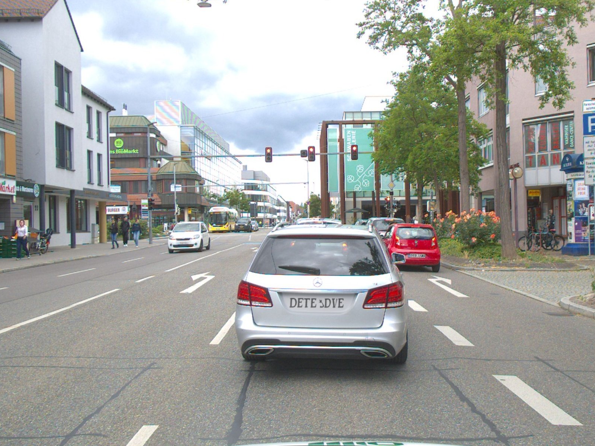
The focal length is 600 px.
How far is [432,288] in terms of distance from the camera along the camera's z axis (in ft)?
45.8

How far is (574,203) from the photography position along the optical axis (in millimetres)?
24960

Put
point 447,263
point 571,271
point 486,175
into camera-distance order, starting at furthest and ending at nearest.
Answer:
point 486,175, point 447,263, point 571,271

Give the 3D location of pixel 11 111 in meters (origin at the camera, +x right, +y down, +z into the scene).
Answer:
(-13.00, -4.85, 27.93)

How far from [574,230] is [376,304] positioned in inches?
877

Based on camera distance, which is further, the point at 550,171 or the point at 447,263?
the point at 550,171

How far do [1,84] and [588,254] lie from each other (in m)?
26.5

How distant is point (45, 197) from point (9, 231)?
456 cm

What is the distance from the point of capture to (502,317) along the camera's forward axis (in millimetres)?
9712

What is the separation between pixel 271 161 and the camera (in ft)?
141

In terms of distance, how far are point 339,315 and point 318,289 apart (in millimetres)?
303

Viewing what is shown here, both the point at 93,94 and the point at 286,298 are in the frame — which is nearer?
the point at 286,298

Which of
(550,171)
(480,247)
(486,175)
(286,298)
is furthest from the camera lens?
(486,175)

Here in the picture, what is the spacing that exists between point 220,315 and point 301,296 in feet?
14.3

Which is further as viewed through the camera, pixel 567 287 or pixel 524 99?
pixel 524 99

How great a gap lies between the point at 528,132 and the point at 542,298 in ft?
89.2

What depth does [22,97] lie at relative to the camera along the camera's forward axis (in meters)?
29.0

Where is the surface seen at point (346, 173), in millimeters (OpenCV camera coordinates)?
(6012, -5715, 72980)

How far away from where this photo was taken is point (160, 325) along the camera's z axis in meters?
8.92

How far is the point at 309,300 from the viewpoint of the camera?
5.63 metres

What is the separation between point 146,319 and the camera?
30.4 ft

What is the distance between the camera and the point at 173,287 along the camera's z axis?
1366cm

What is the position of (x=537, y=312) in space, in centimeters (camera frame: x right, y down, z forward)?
(414, 148, 1020)
